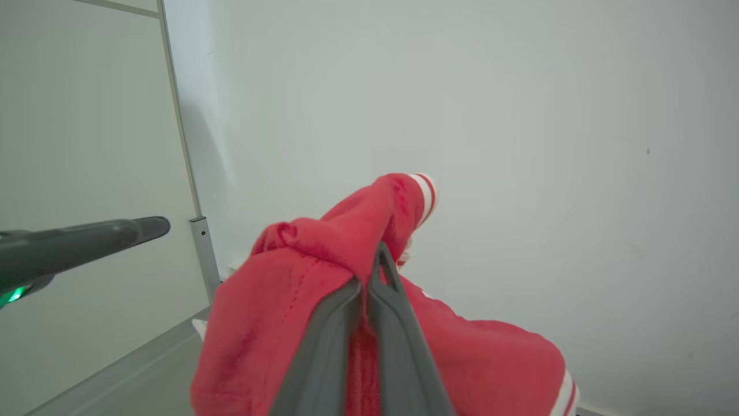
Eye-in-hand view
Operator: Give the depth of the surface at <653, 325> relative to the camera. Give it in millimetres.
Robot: The surface at <653, 325> lies at roughly 466 millimeters from the camera.
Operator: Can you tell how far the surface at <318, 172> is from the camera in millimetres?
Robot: The surface at <318, 172> sits 756 millimeters from the camera.
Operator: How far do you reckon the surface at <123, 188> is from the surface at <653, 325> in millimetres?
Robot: A string stretched from the surface at <123, 188> to the surface at <653, 325> would measure 1096 millimeters.
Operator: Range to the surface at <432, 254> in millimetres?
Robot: In this image, the depth of the surface at <432, 254> is roughly 656 millimeters.
